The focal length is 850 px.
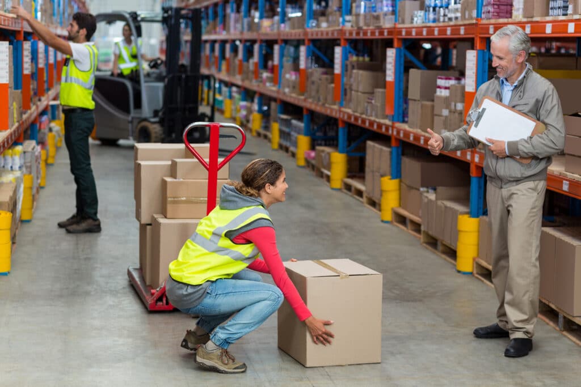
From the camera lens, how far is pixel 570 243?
5.09 metres

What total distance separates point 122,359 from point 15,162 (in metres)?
4.05

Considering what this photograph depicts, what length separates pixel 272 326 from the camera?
5.40m

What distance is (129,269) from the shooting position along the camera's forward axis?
21.2 ft

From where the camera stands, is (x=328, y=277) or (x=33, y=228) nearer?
(x=328, y=277)

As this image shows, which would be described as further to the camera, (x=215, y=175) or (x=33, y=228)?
(x=33, y=228)

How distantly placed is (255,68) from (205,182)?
1273 centimetres

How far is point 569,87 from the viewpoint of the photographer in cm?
620

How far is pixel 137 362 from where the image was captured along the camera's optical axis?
4680mm

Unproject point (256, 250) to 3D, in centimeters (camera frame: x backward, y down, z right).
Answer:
(-442, 29, -17)

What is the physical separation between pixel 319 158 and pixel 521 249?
722cm

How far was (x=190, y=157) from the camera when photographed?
19.7 ft

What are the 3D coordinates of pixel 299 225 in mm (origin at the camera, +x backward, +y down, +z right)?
(-8711, 330, 90)

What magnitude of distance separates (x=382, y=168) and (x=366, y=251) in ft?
6.17

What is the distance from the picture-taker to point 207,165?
17.3 ft

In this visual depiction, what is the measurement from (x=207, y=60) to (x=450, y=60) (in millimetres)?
16729

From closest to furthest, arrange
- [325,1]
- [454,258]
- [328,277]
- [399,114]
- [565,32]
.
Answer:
1. [328,277]
2. [565,32]
3. [454,258]
4. [399,114]
5. [325,1]

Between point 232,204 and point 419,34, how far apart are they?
441cm

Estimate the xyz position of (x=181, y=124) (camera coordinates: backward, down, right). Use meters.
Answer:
(-13.76, -1.10, -1.76)

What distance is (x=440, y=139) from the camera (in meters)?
5.00

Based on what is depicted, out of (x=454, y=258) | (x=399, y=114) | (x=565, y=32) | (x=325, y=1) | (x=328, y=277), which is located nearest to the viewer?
(x=328, y=277)

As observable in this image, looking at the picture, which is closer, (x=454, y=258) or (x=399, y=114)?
(x=454, y=258)

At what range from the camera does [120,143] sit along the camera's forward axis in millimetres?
15922
